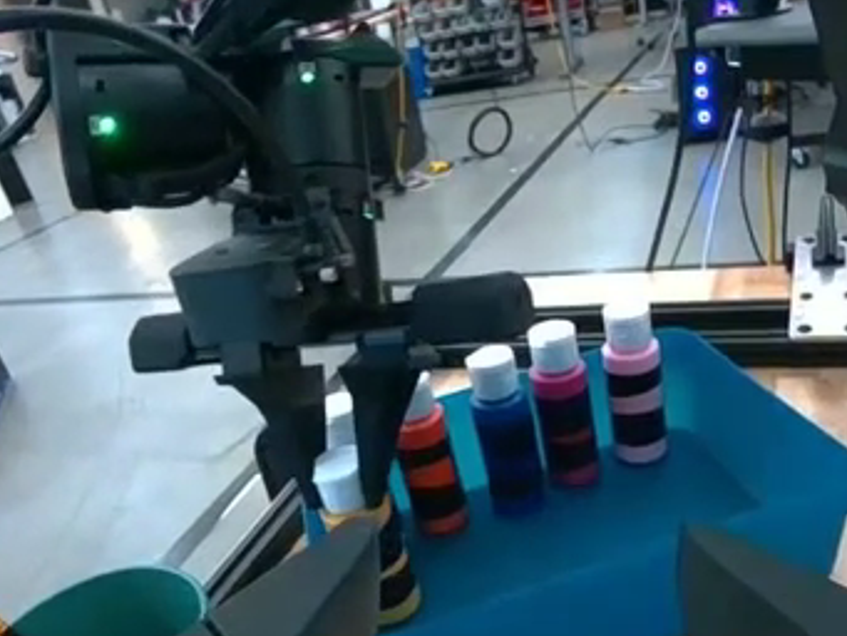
Operator: Does the extended centerline of the gripper come within 5 cm of the white cap seen at 490,363?
Robot: No.
Operator: Relative to the hand, does the small purple bottle seen at 634,383 fall on the left or right?
Robot: right
Operator: how far ahead along the gripper direction is the small purple bottle seen at 634,383
Use centimeters.
Robot: 34.9
Operator: how much further does the gripper need to advance to be level with the white cap seen at 490,363
Use centimeters.
Robot: 32.7
